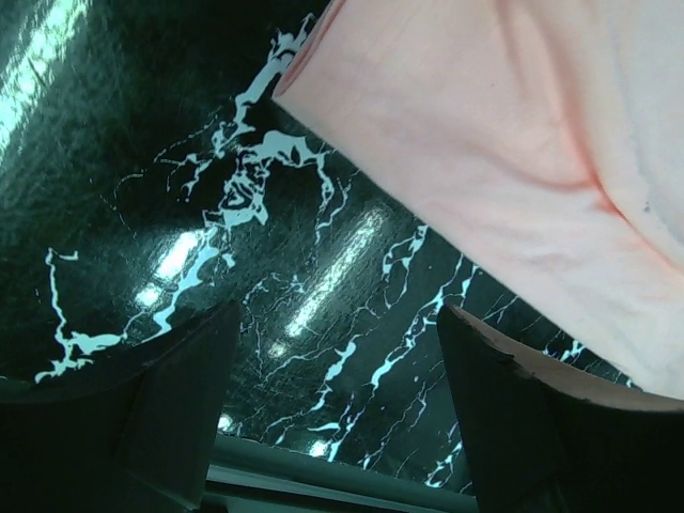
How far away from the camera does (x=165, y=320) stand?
19.4 cm

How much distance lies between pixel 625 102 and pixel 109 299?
0.296 metres

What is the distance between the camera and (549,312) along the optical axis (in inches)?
11.61

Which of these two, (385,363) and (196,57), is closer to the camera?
(196,57)

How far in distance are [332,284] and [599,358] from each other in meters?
0.281

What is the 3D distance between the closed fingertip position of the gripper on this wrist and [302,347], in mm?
90

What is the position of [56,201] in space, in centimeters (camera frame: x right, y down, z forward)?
(-10.9, -2.2, 15.6)

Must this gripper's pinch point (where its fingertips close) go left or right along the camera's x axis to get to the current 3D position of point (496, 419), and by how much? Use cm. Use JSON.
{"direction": "right", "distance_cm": 3.7}

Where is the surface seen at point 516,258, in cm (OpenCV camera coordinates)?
(10.8, -0.1, 25.9)

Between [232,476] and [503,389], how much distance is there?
226 mm

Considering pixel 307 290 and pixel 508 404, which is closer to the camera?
pixel 508 404

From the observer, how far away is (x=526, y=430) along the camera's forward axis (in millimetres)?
79

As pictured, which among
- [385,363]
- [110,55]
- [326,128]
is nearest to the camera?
[110,55]

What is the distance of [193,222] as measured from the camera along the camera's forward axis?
179mm

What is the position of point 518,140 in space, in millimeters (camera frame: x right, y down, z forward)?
(94, -64, 221)

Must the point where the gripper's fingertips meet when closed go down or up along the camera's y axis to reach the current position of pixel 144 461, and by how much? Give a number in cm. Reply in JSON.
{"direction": "down", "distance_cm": 2.0}

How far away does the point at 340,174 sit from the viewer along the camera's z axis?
195mm

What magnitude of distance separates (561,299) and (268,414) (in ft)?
0.700

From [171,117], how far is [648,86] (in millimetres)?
265

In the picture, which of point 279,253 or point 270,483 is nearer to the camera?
point 279,253

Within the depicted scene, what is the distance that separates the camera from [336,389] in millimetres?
256

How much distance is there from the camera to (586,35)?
21.2 centimetres

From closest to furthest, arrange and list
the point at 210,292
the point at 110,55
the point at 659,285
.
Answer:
the point at 110,55, the point at 210,292, the point at 659,285

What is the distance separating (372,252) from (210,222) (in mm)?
85

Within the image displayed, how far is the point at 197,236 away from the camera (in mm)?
182

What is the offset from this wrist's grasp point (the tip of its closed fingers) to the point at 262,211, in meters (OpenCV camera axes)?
(-0.035, -0.042, 0.040)

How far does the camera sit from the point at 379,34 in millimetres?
171
